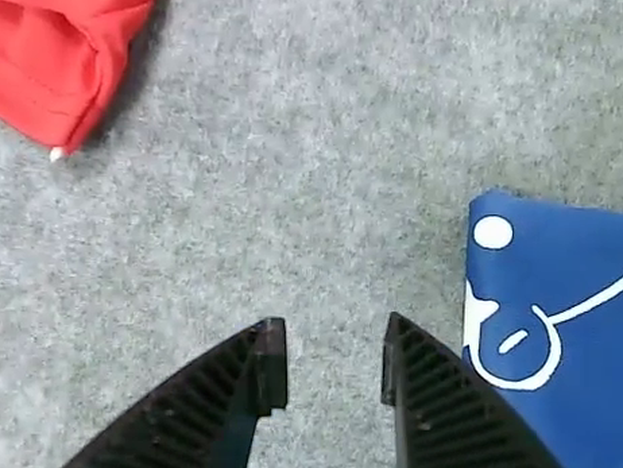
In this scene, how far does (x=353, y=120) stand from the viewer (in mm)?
195

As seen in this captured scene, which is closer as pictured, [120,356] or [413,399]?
[413,399]

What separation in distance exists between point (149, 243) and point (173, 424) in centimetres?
10.5

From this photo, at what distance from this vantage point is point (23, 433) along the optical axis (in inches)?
7.60

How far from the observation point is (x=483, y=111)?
0.197 metres

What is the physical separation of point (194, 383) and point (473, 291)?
0.365ft

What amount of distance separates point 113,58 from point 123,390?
101mm

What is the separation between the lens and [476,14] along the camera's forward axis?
0.196m

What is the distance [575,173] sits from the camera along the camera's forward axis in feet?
0.656

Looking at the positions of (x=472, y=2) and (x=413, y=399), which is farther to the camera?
(x=472, y=2)

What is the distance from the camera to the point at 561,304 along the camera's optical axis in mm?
191

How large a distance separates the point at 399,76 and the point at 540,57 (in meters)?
0.046

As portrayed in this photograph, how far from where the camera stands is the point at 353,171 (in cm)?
19.6

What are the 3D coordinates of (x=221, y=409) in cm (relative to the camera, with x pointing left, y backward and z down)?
(1.5, -10.2, 2.9)

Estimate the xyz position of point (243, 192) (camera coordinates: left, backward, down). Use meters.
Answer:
(0.022, -0.194, -0.013)

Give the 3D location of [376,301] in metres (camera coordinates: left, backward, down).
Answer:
(-0.021, -0.197, 0.022)

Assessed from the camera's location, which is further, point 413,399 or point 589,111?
point 589,111

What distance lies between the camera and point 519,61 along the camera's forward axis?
19.7 centimetres

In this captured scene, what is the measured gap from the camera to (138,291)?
0.634 ft

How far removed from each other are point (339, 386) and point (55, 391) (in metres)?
0.089

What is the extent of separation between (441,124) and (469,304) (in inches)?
2.27
